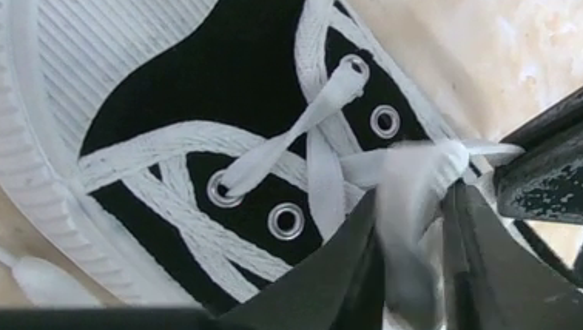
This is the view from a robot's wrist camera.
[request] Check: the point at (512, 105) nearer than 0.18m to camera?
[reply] no
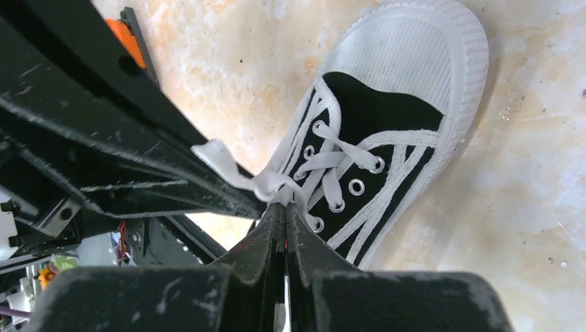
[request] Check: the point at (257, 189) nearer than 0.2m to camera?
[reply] yes
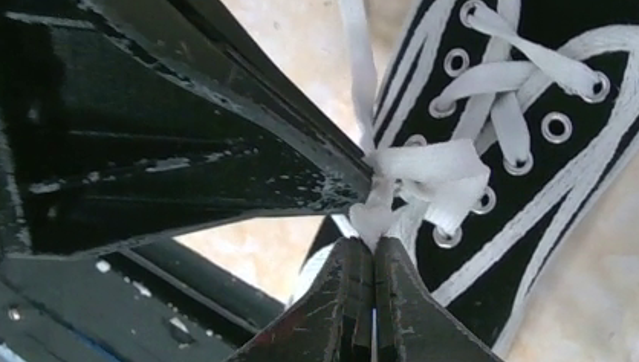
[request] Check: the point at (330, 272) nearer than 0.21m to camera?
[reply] yes
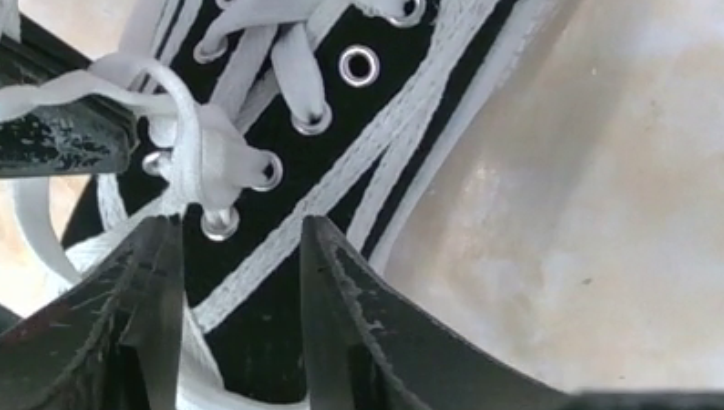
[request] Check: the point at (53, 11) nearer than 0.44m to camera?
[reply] yes
